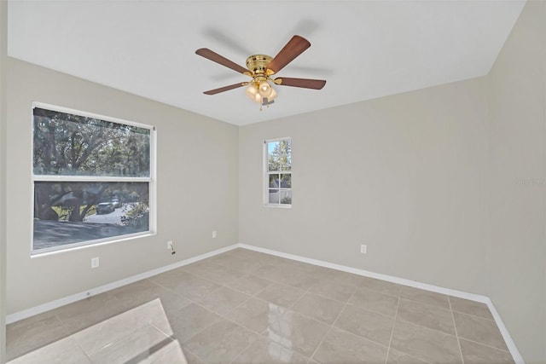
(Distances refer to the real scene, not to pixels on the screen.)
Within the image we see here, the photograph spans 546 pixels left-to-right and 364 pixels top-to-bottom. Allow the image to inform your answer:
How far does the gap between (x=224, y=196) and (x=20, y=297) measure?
2835mm

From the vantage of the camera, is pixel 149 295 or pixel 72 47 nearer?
pixel 72 47

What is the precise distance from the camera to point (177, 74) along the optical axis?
99.2 inches

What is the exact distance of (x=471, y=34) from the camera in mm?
1840

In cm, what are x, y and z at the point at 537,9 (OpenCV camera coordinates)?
(165, -108, 142)

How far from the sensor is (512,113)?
1854 mm

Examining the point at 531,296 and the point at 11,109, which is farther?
the point at 11,109

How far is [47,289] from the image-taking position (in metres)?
2.35

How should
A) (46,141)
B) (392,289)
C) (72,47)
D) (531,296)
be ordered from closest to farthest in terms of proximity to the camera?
(531,296) < (72,47) < (46,141) < (392,289)

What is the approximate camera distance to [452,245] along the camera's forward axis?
2.69m

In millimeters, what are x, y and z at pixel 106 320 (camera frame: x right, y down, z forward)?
(-1609, 1333, 2188)

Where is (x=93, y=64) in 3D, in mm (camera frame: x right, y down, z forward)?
(-1827, -1198, 2307)

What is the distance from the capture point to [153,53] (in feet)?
6.94

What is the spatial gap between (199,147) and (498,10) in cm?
376

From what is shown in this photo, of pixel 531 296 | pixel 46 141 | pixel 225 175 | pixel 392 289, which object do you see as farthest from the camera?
pixel 225 175

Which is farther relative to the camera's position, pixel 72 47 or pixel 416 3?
pixel 72 47

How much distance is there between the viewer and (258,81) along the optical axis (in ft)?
7.18

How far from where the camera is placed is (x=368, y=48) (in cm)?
204

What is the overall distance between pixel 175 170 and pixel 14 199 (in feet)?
5.68

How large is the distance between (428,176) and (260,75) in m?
2.37

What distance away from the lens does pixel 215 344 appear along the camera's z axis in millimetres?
1880

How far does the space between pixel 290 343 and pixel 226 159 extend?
3.33 metres

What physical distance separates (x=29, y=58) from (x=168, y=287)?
2828 millimetres
